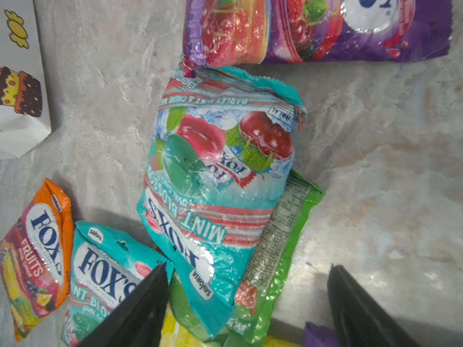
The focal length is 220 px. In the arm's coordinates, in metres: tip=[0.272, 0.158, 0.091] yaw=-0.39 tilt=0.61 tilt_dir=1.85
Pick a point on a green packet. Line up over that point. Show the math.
Green packet: at (263, 279)
Spot straight below the gripper: (282, 229)
Gap right in the image ≈ -0.013 m
Gap up in the image ≈ -0.036 m
Image right, in the arm's axes = (cos(yaw), sin(yaw)) = (cos(-0.39), sin(-0.39)) = (0.925, -0.380)
Image up, in the arm's axes = (-sin(yaw), cos(yaw)) = (0.380, 0.925)
Move = gap right × image right + gap up × image up = -0.013 × (0.925, -0.380) + (-0.036) × (0.380, 0.925) = (-0.026, -0.028) m
New position = tip + move = (0.272, 0.158) + (-0.026, -0.028) = (0.246, 0.130) m
Length of the move = √((-0.026)² + (-0.028)²) = 0.038 m
Lined up before moving (within 0.02 m)? 0.038 ≥ 0.02, so no
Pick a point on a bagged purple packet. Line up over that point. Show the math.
Bagged purple packet: at (268, 12)
Spot straight below the gripper: (282, 229)
Gap right in the image ≈ 0.000 m
Gap up in the image ≈ 0.128 m
Image right, in the arm's axes = (cos(yaw), sin(yaw)) = (cos(-0.39), sin(-0.39)) = (0.925, -0.380)
Image up, in the arm's axes = (-sin(yaw), cos(yaw)) = (0.380, 0.925)
Move = gap right × image right + gap up × image up = 0.000 × (0.925, -0.380) + 0.128 × (0.380, 0.925) = (0.049, 0.118) m
New position = tip + move = (0.272, 0.158) + (0.049, 0.118) = (0.321, 0.276) m
Length of the move = √(0.049² + 0.118²) = 0.128 m
Lined up before moving (within 0.02 m)? 0.128 ≥ 0.02, so no
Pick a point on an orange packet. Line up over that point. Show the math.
Orange packet: at (34, 249)
Spot straight below the gripper: (282, 229)
Gap right in the image ≈ -0.294 m
Gap up in the image ≈ -0.054 m
Image right, in the arm's axes = (cos(yaw), sin(yaw)) = (cos(-0.39), sin(-0.39)) = (0.925, -0.380)
Image up, in the arm's axes = (-sin(yaw), cos(yaw)) = (0.380, 0.925)
Move = gap right × image right + gap up × image up = -0.294 × (0.925, -0.380) + (-0.054) × (0.380, 0.925) = (-0.292, 0.062) m
New position = tip + move = (0.272, 0.158) + (-0.292, 0.062) = (-0.020, 0.220) m
Length of the move = √((-0.292)² + 0.062²) = 0.299 m
Lined up before moving (within 0.02 m)? 0.299 ≥ 0.02, so no
